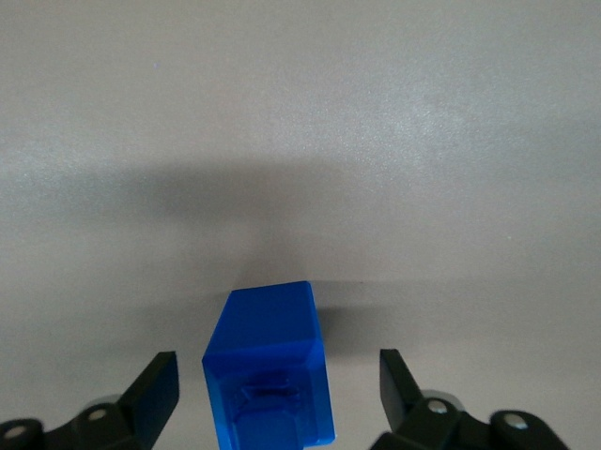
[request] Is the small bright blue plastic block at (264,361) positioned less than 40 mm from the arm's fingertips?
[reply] yes
